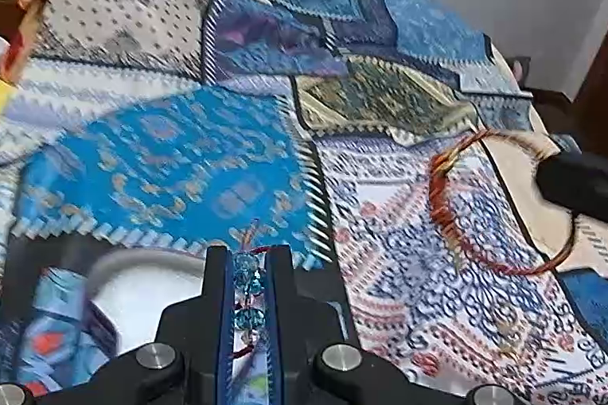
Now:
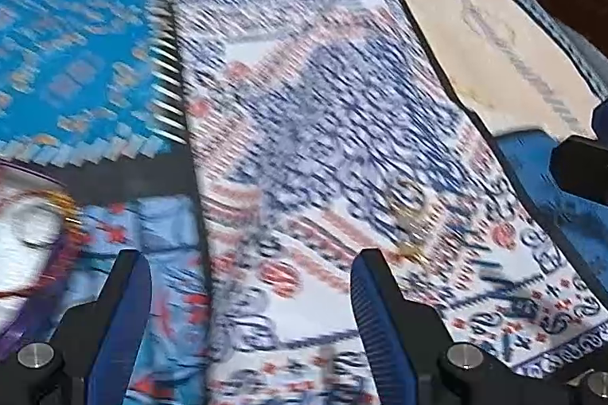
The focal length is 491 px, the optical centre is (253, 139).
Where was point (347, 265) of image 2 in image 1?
[468, 357]
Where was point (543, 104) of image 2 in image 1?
[593, 249]
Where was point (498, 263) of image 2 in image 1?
[563, 360]
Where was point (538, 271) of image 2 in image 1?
[589, 366]
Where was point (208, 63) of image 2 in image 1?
[345, 199]
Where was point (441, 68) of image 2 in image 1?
[521, 219]
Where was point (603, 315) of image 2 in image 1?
out of view
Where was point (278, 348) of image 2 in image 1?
out of view
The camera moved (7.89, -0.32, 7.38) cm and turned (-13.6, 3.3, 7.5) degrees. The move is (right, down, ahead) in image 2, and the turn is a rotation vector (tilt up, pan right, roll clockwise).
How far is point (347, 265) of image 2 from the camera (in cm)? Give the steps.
Match in image 1: (468, 357)
Lens distortion: too large to triangulate
Estimated depth ≈ 18.8 cm
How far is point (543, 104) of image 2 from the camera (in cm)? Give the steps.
Match in image 1: (593, 249)
Lens distortion: too large to triangulate
Estimated depth ≈ 30.2 cm
